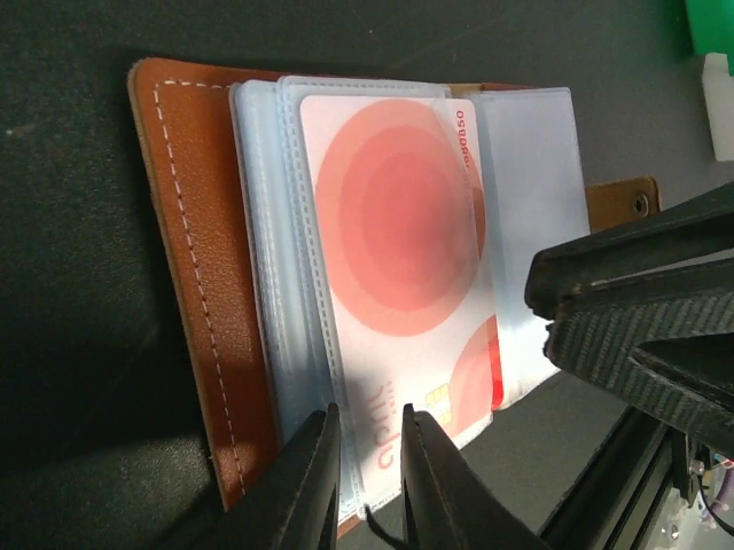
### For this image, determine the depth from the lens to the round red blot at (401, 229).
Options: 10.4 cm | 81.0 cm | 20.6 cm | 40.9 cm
10.4 cm

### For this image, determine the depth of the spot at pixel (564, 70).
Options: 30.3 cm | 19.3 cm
19.3 cm

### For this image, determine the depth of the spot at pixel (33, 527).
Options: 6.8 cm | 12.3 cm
6.8 cm

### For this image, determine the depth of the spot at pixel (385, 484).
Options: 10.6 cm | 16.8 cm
10.6 cm

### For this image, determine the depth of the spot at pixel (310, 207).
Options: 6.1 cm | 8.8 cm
8.8 cm

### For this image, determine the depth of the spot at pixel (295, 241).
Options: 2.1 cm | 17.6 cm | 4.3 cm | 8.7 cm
8.7 cm

